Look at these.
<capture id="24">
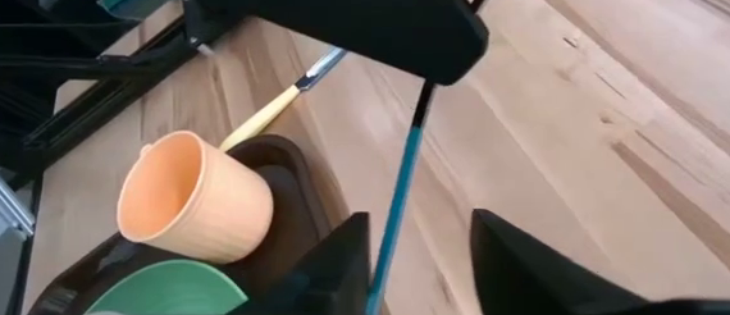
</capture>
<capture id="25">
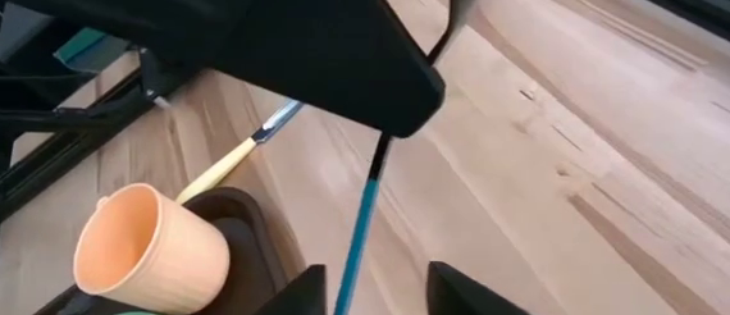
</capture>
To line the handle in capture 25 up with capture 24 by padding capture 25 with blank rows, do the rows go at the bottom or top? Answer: Bottom.
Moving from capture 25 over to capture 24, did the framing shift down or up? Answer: Down.
